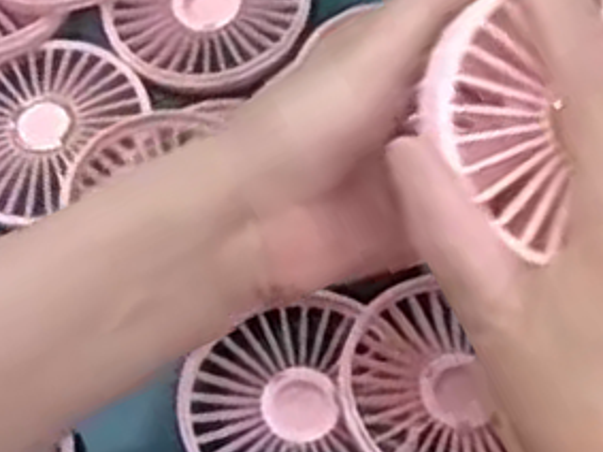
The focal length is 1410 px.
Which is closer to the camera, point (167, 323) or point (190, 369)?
point (167, 323)

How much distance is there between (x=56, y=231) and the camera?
429mm

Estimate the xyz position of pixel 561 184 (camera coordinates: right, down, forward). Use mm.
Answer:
(73, -12, 397)

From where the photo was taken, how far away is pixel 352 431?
52.3 centimetres

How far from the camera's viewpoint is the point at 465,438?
20.19 inches

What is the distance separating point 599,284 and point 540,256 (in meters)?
0.03

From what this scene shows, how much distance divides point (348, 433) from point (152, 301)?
12.8 cm

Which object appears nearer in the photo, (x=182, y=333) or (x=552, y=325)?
(x=552, y=325)

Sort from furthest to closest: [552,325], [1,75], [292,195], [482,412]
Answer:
[1,75], [482,412], [292,195], [552,325]

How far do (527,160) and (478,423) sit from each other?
0.15 meters

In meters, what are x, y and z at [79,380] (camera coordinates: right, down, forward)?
(-0.069, 0.048, 0.438)

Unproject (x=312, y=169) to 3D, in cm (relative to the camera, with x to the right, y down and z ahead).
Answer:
(0.3, -1.7, 42.0)

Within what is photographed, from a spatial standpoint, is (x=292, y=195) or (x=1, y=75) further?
(x=1, y=75)

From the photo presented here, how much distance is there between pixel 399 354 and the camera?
0.53 meters

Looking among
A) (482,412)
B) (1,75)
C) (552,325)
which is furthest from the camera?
(1,75)

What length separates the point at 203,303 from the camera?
1.426 ft

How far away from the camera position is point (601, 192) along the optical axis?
36.9 cm

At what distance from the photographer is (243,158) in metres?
0.42

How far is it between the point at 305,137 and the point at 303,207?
0.88 inches

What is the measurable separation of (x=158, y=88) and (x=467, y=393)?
0.624ft

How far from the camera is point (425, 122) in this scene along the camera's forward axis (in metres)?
0.40

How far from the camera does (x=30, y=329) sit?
0.42 m

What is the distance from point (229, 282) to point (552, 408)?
4.26 inches
